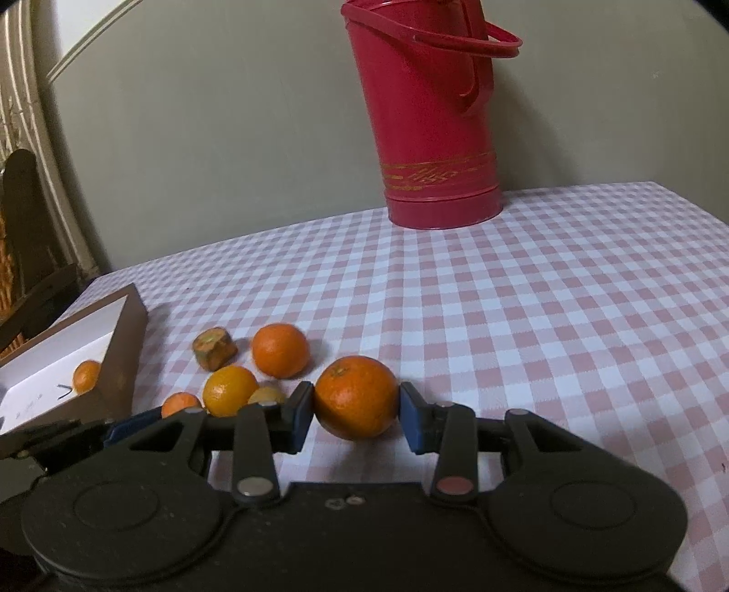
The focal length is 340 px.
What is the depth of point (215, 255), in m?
0.48
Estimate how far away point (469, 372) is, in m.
0.19
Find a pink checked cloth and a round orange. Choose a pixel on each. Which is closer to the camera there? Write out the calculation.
Pink checked cloth: pixel (583, 307), depth ~ 20.3 cm
Round orange: pixel (355, 393), depth ~ 12.7 cm
Depths: 12.7 < 20.3
Closer to the camera: round orange
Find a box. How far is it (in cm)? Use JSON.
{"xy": [122, 338], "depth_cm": 25.9}
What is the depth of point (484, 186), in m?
0.35
